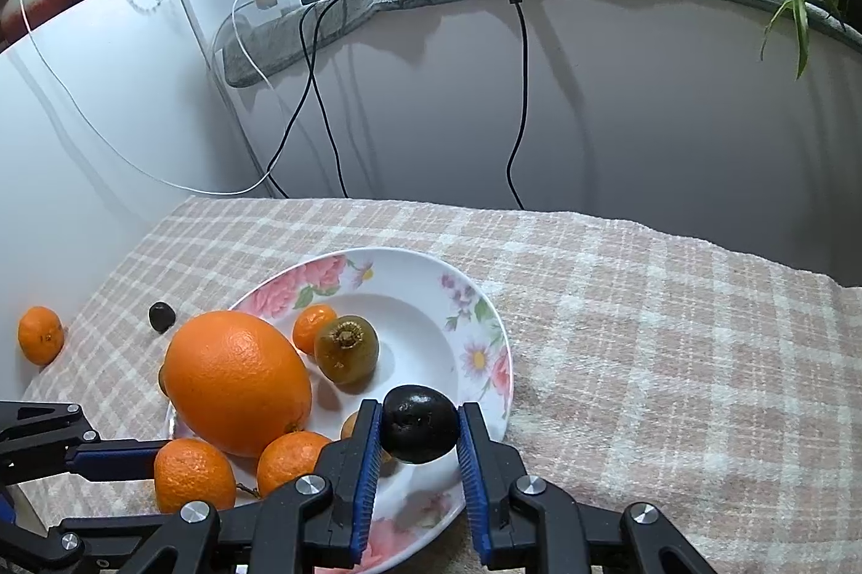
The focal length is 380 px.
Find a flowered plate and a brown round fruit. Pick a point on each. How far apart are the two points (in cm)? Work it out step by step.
Flowered plate: at (441, 335), depth ~ 18.1 cm
Brown round fruit: at (348, 341), depth ~ 17.3 cm
Difference in the image plane ~ 4.3 cm
Depth difference = 18.1 - 17.3 = 0.8 cm
Straight-line distance = sqrt(difference in the image plane**2 + depth difference**2) = sqrt(4.3**2 + 0.8**2) = 4.4 cm
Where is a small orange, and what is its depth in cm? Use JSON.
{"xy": [290, 457], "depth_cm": 12.9}
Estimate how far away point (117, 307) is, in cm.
33.3
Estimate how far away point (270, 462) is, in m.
0.13
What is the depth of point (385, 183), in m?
0.51
